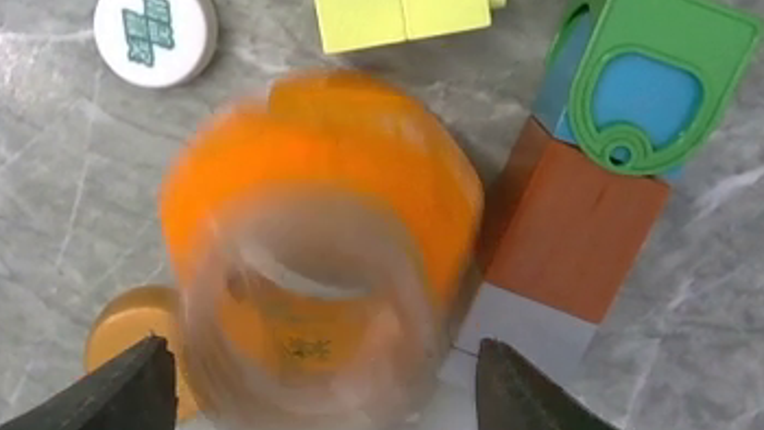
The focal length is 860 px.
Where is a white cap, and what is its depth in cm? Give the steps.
Location: (153, 18)
Edge pixels: (94, 27), (217, 27)
Size in the image = 217 - 94 = 123 px
Real size ≈ 3.1 cm
Depth = focal length · real size / size in the image = 860 · 3.1 / 123 = 21.7 cm
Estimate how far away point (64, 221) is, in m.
0.242
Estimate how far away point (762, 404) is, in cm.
25.7
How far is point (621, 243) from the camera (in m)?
0.205
